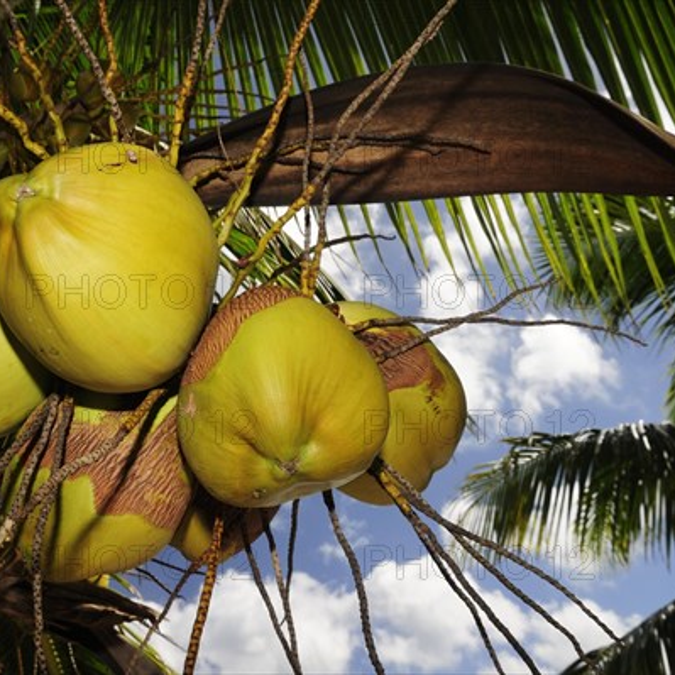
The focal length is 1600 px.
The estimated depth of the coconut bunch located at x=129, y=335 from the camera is 136.3cm.
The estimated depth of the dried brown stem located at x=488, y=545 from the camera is 141.8cm.
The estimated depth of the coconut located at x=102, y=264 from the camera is 134.3cm.
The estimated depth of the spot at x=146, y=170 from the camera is 140.2cm.
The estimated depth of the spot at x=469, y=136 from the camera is 164.2cm.
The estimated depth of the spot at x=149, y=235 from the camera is 134.6cm.
